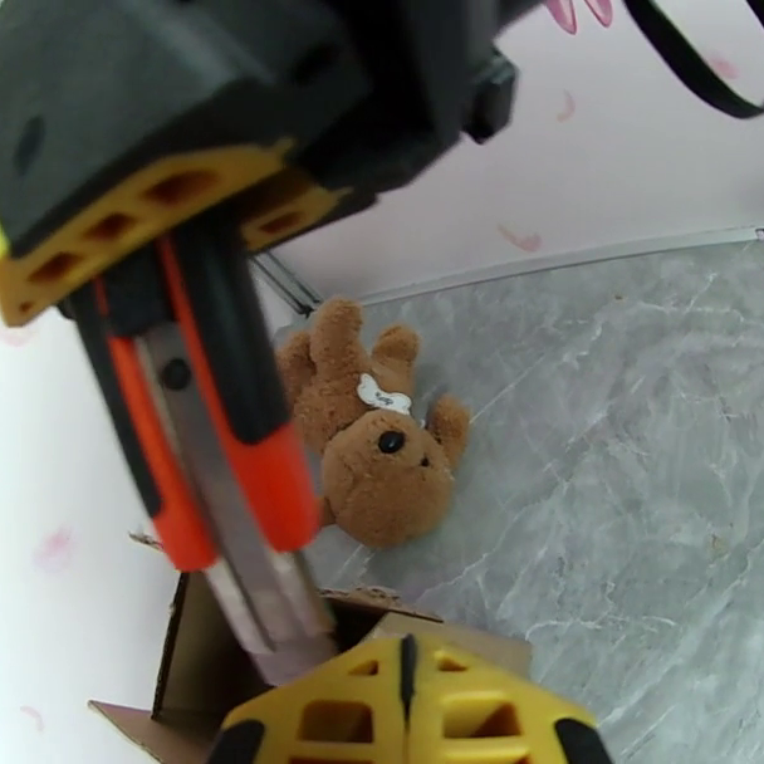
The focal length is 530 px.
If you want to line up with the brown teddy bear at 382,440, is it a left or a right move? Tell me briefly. From what I can see, left.
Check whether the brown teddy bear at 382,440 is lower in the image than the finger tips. No.
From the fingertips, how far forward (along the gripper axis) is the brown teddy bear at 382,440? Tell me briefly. 292 millimetres forward.
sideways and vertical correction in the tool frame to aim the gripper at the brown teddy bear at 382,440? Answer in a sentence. Move 25 millimetres left and 137 millimetres down.
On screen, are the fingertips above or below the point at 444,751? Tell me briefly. The fingertips appear above the point at 444,751 in the photo.
